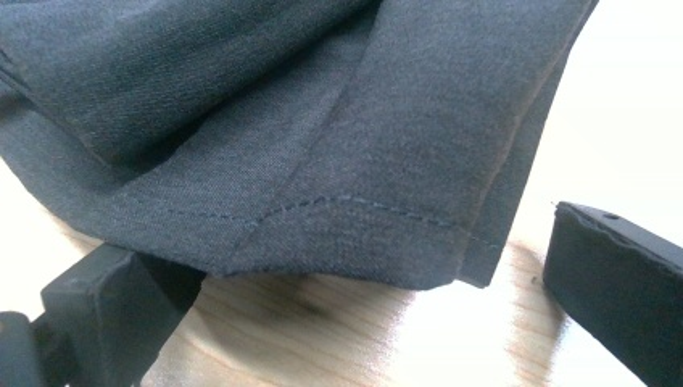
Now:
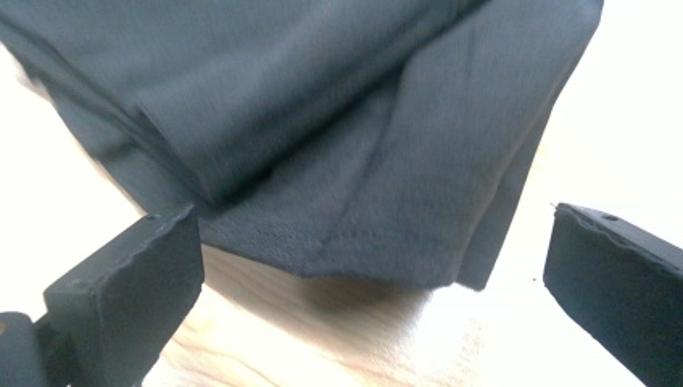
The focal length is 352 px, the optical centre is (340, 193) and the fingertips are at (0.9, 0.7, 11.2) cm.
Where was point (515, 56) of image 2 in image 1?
out of view
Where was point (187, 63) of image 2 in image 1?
out of view
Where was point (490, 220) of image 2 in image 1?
[495, 196]
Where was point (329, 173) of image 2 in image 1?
[278, 128]
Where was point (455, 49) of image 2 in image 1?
out of view
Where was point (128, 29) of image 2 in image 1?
out of view
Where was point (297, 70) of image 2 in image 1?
out of view
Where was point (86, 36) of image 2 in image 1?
out of view
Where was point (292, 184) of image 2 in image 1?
[227, 144]
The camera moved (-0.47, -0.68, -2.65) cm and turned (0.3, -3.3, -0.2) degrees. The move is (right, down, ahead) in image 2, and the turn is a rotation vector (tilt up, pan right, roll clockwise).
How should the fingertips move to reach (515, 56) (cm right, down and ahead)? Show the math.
Same point in image 1: out of view, so can't triangulate
Depth by eye ≈ 11.4 cm
Right of the camera = (x - centre x) * depth / focal length = (515 - 340) * 11.4 / 352 = 5.7 cm
Down from the camera = (y - centre y) * depth / focal length = (56 - 193) * 11.4 / 352 = -4.4 cm
From the fingertips = (right, down, depth) - fingertips = (5.7, -4.4, 11.4) - (0.9, 0.7, 11.2) = (4.8, -5.1, 0.2) cm
Between the fingers? no
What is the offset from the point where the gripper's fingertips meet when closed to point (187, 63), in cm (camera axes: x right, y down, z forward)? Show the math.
Same point in image 1: out of view, so can't triangulate
Depth by eye ≈ 14.2 cm
Right of the camera = (x - centre x) * depth / focal length = (187 - 340) * 14.2 / 352 = -6.2 cm
Down from the camera = (y - centre y) * depth / focal length = (63 - 193) * 14.2 / 352 = -5.2 cm
From the fingertips = (right, down, depth) - fingertips = (-6.2, -5.2, 14.2) - (0.9, 0.7, 11.2) = (-7.1, -5.9, 3.0) cm
Between the fingers? no
